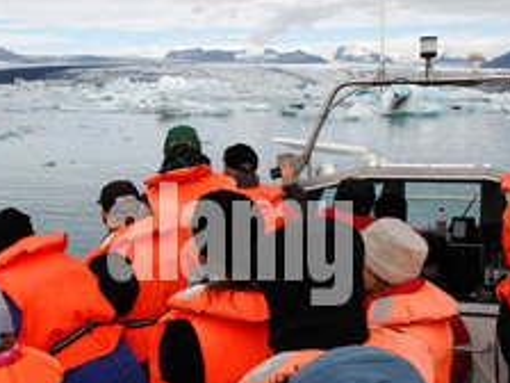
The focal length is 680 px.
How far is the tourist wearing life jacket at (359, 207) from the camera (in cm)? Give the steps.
Opposite edges: (359, 179), (359, 230)
Actual span ≈ 23.8 cm
Span in pixels = 230 − 179 = 51 px
Distance from the camera = focal length × actual span / span in pixels = 680 × 23.8 / 51 = 317.3 cm
